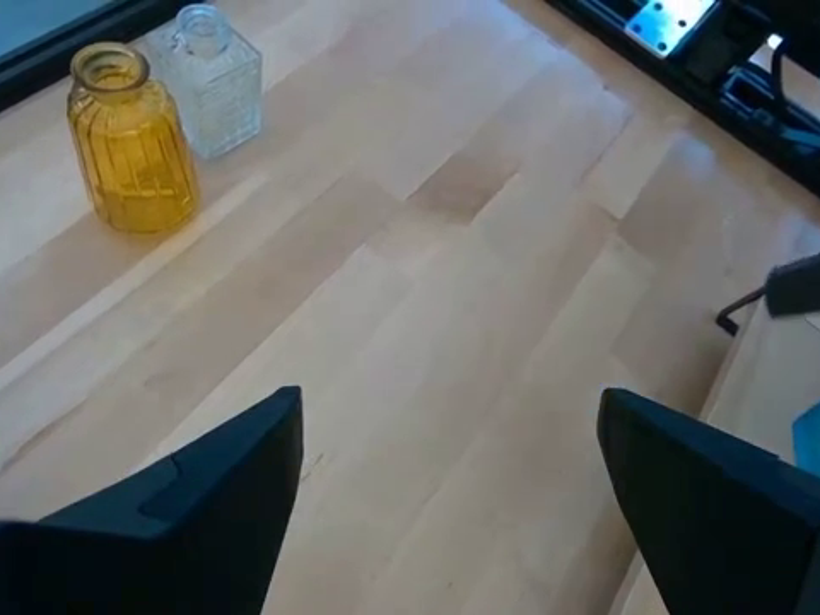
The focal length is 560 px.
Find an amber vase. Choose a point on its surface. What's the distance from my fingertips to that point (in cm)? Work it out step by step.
Where the fingertips would meet: pixel (450, 409), depth: about 11.0 cm
Amber vase: pixel (123, 113), depth: about 28.6 cm
Forward = object depth - fingertip depth = 28.6 - 11.0 = 17.6 cm
Right of the fingertips: about -15.4 cm
Down from the fingertips: about -12.3 cm
Total distance = sqrt(forward^2 + right^2 + down^2) = sqrt(17.6^2 + (-15.4)^2 + (-12.3)^2) = 26.4 cm
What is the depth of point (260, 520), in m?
0.082
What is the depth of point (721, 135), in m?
0.545
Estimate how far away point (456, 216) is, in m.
0.426
